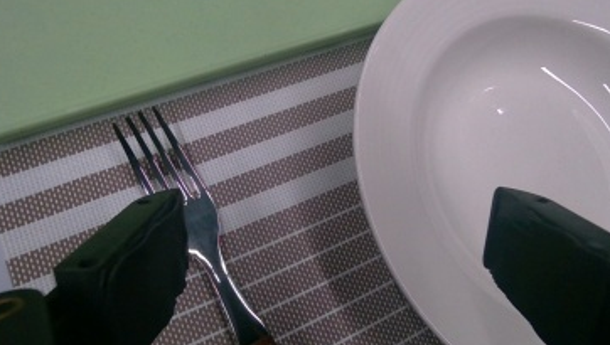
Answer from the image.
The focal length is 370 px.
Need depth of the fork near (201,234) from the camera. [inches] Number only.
6.1
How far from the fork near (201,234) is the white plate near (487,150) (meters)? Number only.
0.148
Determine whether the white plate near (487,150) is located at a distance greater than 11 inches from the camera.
no
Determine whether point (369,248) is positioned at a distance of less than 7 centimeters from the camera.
no
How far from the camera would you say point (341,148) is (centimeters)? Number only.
18.2
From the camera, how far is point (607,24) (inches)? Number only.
7.6
